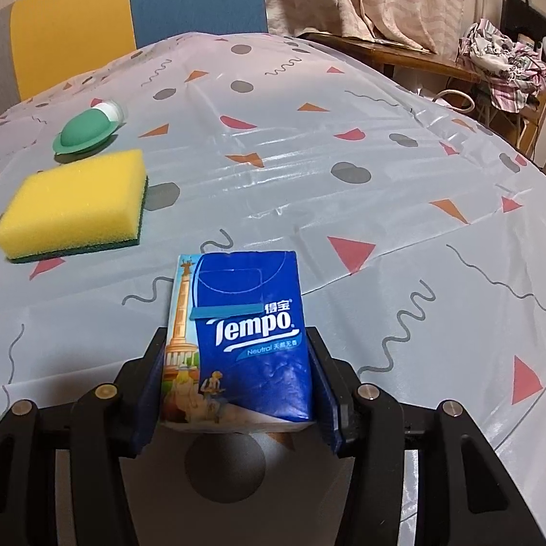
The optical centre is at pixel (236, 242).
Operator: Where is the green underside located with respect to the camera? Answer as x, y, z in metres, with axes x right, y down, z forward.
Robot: (-0.064, -0.009, 0.174)
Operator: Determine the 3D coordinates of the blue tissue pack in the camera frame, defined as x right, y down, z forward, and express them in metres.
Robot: (0.001, 0.037, 0.096)
